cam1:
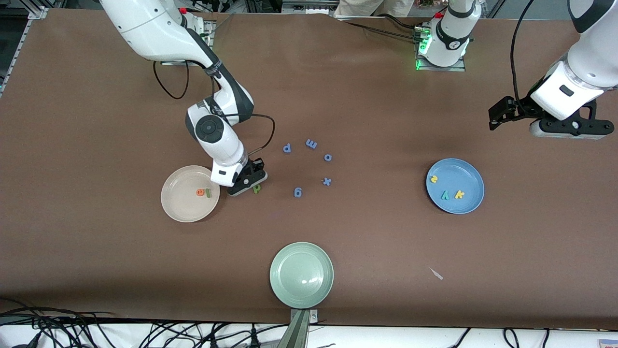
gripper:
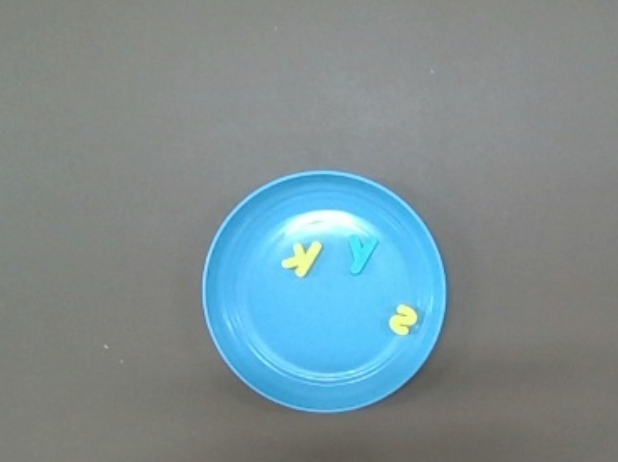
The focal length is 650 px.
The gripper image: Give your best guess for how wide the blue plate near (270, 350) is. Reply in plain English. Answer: Somewhere near 19.9 cm.
